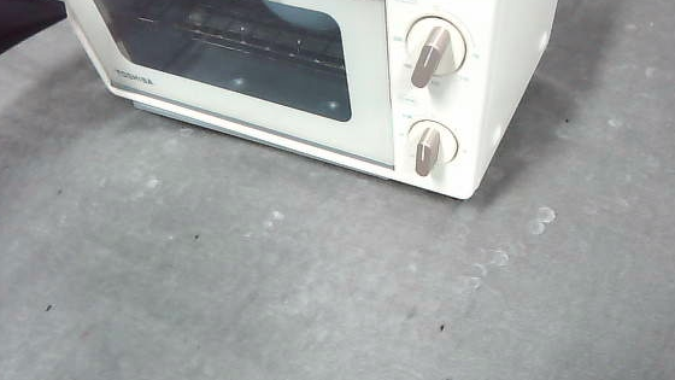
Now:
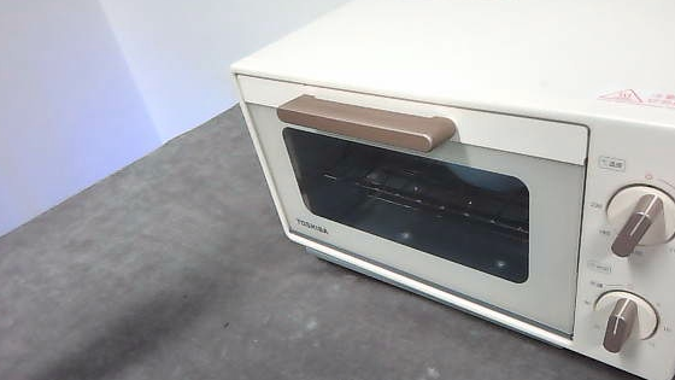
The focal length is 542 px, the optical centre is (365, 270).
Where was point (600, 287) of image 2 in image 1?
[410, 119]
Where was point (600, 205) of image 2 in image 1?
[401, 39]
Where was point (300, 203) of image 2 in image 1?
[116, 52]
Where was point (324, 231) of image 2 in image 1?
[150, 82]
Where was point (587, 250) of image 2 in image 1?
[396, 84]
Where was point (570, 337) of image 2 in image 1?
[392, 168]
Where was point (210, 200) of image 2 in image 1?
[13, 56]
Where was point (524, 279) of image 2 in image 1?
[349, 117]
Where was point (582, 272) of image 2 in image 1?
[395, 105]
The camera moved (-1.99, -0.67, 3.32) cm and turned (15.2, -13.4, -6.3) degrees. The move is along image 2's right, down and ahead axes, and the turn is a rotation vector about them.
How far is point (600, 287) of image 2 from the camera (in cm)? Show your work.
In image 1: (410, 119)
Lens distortion: small
With the camera's turn undone = (410, 119) rotated by (-15.2, 13.4, 6.3) degrees = (548, 276)
Parallax in x = 548 - 600 = -52 px
Pixels from centre = 548 - 365 = 183 px
Depth = (focal length * move right - pixels from centre * move ahead) / parallax = (542 * (-1.99) - 183 * 3.32) / (-52) = (-1078.58 - 607.56) / (-52) = -1686.14 / (-52) = 32.4 cm
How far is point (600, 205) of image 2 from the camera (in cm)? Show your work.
In image 1: (401, 39)
Lens distortion: small
With the camera's turn undone = (401, 39) rotated by (-15.2, 13.4, 6.3) degrees = (543, 200)
Parallax in x = 543 - 600 = -57 px
Pixels from centre = 543 - 365 = 178 px
Depth = (focal length * move right - pixels from centre * move ahead) / parallax = (542 * (-1.99) - 178 * 3.32) / (-57) = (-1078.58 - 590.96) / (-57) = -1669.54 / (-57) = 29.3 cm
